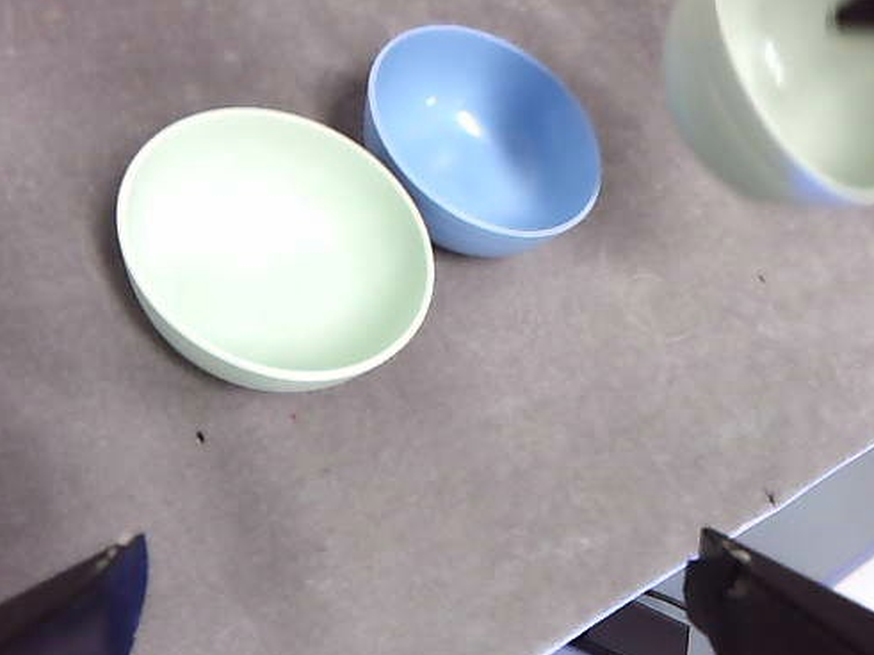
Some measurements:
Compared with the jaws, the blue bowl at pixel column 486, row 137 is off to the right.
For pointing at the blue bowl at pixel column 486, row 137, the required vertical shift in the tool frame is up.
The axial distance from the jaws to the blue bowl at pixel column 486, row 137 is 391 mm.
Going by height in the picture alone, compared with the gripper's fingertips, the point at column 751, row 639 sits lower.
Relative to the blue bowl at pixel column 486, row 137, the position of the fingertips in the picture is lower.
